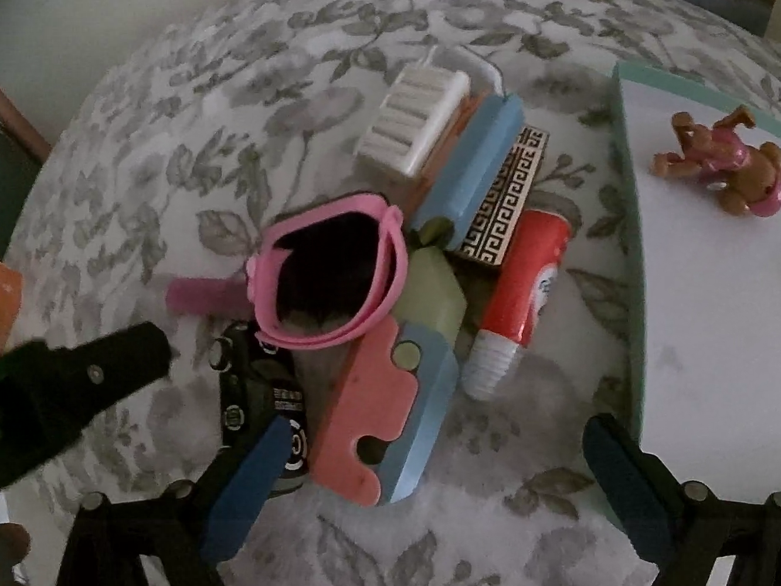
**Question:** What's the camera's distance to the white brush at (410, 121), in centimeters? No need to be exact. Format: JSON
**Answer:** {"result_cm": 13}

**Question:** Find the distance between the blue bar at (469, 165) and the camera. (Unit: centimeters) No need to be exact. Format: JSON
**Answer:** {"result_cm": 12}

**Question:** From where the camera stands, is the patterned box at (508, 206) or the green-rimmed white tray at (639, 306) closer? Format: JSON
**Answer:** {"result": "green-rimmed white tray"}

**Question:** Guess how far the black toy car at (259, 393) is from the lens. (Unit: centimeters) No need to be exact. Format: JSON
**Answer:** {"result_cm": 12}

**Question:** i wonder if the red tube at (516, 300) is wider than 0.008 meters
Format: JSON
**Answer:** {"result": true}

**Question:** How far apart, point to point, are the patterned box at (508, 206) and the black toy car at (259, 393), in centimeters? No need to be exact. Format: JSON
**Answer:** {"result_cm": 12}

